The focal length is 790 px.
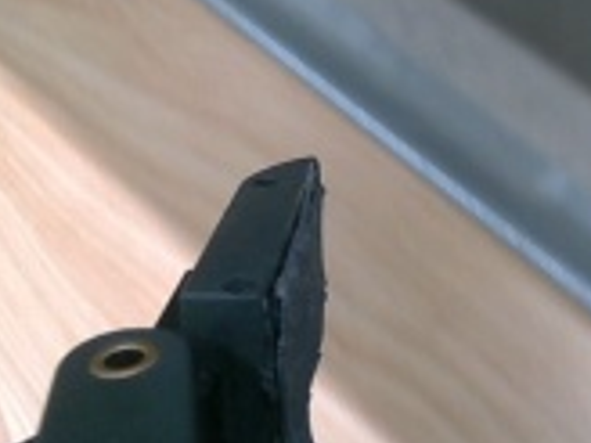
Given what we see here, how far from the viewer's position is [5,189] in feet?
1.107

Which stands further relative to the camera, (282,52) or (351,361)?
(282,52)

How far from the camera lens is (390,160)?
1.057ft

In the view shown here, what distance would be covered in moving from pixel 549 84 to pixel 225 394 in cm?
28.5

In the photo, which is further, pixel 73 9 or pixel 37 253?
pixel 73 9

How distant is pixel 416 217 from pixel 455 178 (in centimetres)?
2.3

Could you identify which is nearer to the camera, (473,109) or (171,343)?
(171,343)

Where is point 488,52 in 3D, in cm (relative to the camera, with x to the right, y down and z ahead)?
(8.6, -7.5, 33.6)

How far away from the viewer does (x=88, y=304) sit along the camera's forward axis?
312 mm

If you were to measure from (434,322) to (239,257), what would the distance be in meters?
0.221

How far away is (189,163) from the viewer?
33.3cm

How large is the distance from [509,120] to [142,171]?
15.4 centimetres

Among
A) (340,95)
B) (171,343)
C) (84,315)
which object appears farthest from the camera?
(340,95)

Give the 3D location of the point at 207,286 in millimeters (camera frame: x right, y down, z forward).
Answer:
(-8, 6, 78)

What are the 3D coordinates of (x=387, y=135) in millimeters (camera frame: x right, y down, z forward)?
(39, -36, 325)

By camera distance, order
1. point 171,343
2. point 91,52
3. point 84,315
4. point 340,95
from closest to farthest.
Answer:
point 171,343 < point 84,315 < point 340,95 < point 91,52

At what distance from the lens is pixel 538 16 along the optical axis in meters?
0.341

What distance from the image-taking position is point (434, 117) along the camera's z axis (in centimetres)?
32.7

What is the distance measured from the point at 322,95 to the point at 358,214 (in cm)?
5.9

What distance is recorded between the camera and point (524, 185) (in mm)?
309

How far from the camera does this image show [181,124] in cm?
34.1

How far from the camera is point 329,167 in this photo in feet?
1.063

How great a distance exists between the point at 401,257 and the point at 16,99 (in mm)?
182
